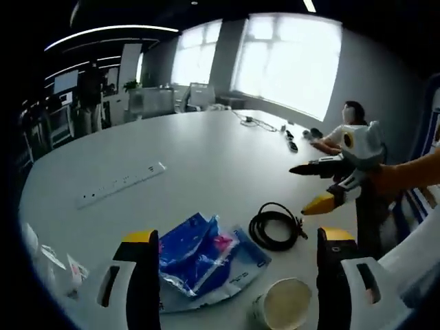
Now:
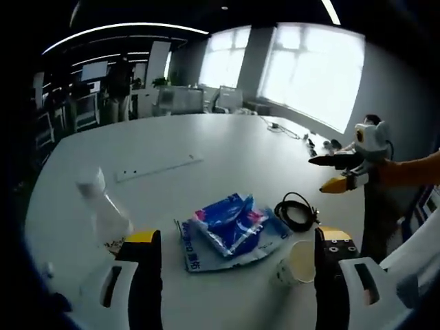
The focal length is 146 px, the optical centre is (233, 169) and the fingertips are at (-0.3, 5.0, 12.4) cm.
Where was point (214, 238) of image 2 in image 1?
[170, 281]
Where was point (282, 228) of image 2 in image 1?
[258, 254]
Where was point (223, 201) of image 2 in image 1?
[182, 226]
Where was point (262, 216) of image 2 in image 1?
[232, 240]
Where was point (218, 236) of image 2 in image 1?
[175, 277]
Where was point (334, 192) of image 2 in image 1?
[320, 212]
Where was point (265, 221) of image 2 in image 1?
[236, 246]
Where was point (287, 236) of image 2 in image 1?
[264, 263]
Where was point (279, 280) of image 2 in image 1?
[257, 321]
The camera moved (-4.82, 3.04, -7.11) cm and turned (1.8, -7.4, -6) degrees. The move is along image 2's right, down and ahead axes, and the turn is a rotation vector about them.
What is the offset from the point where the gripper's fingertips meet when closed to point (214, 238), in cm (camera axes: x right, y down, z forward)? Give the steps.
Match in image 1: (170, 281)
Lens distortion: too large to triangulate
Estimated depth ≈ 20.7 cm
Right of the camera ≈ -3.0 cm
Down from the camera ≈ 10.7 cm
Offset = (right, down, depth) - fingertips = (-3.0, 10.7, 20.7) - (-0.3, 5.0, 12.4) = (-2.7, 5.7, 8.3) cm
Between the fingers? no
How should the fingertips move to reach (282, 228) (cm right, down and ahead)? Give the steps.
Match in image 1: (258, 254)
Lens distortion: too large to triangulate
Estimated depth ≈ 27.1 cm
Right of the camera ≈ 10.1 cm
Down from the camera ≈ 12.2 cm
Offset = (right, down, depth) - fingertips = (10.1, 12.2, 27.1) - (-0.3, 5.0, 12.4) = (10.4, 7.2, 14.7) cm
Between the fingers? no
